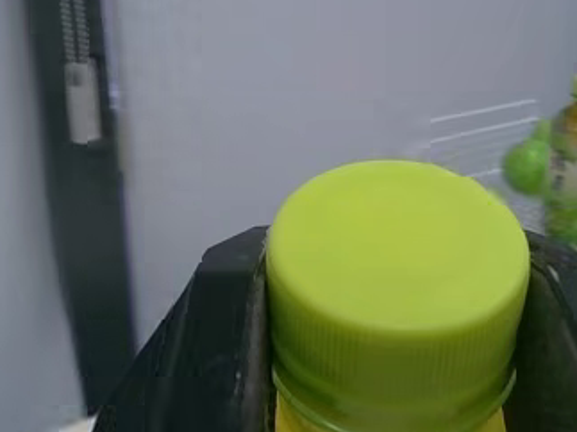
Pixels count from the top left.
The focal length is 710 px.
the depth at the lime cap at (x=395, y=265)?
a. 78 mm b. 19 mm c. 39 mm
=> a.
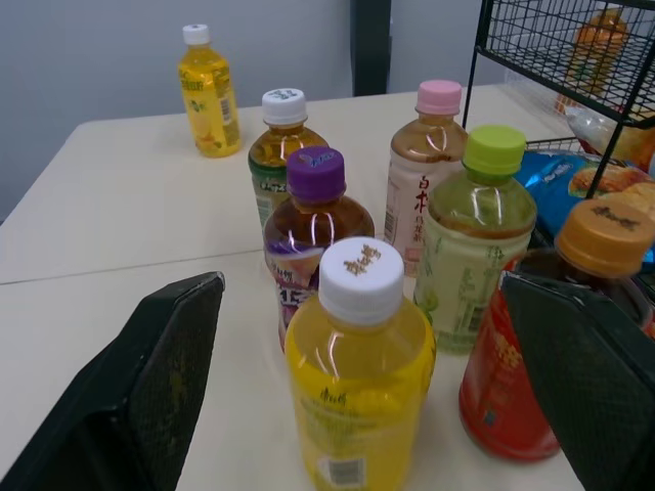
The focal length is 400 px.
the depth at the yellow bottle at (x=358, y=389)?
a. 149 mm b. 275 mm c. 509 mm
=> a.
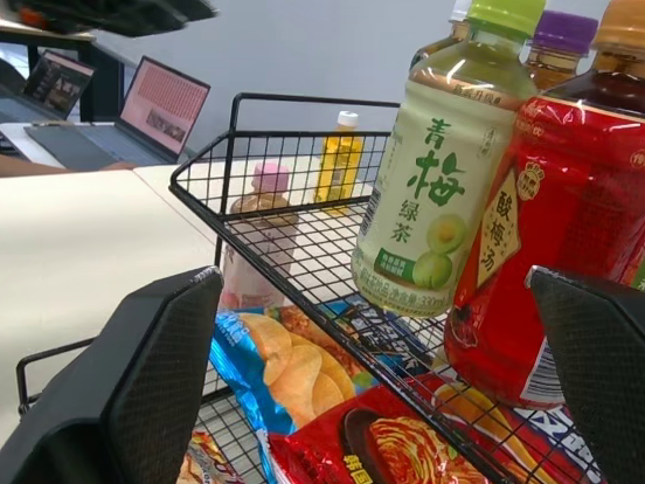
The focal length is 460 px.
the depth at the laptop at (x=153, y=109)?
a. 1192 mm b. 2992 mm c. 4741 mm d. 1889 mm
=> a.
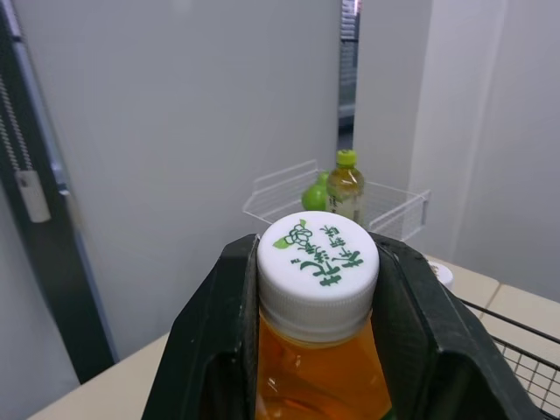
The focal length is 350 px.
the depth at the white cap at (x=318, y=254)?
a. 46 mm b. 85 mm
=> b.
